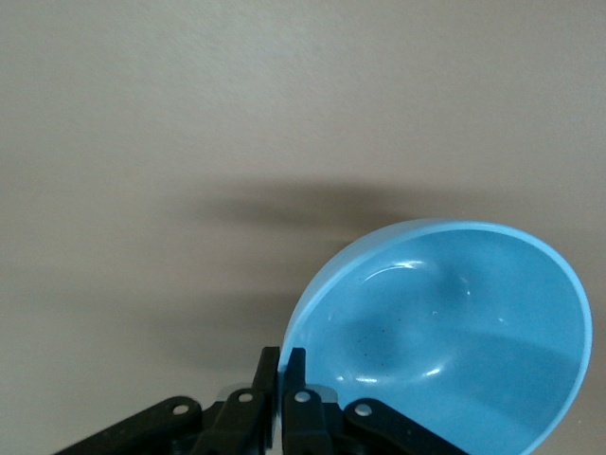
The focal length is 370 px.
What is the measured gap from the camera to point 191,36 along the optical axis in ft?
0.723

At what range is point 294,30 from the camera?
0.220 metres

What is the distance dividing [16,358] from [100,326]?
0.075m

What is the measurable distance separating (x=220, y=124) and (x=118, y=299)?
0.149 m

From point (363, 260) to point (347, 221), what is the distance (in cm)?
12.5

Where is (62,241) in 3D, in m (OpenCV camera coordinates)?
(-0.172, 0.007, 0.256)

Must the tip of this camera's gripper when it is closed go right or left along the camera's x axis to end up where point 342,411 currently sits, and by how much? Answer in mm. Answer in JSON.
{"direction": "right", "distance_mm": 22}

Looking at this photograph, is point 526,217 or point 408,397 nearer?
point 408,397

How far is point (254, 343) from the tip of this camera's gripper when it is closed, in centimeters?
12.2

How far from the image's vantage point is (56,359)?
28.3 cm

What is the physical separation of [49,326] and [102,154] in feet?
0.464

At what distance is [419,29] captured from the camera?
22.1cm

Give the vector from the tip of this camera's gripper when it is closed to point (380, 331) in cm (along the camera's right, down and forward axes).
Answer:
(4.9, -1.0, 2.7)

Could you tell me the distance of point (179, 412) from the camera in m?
0.108

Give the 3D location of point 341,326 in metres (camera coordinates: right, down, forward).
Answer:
(0.018, 0.048, 0.188)

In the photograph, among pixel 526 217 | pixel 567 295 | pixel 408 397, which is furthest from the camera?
pixel 526 217

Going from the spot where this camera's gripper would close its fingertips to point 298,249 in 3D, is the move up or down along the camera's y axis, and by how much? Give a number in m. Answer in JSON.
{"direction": "up", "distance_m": 0.049}

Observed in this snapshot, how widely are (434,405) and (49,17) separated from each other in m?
0.307

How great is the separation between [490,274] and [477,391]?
59 mm

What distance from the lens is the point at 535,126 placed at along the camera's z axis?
23.7 centimetres

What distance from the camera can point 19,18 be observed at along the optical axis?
0.217 metres

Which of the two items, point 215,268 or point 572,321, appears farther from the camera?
point 215,268

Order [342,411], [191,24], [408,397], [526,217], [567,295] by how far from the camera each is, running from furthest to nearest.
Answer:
[526,217]
[191,24]
[408,397]
[567,295]
[342,411]

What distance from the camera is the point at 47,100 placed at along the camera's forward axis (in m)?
0.230

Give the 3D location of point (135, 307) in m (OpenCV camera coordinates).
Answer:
(-0.126, 0.056, 0.271)

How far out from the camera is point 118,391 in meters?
0.292
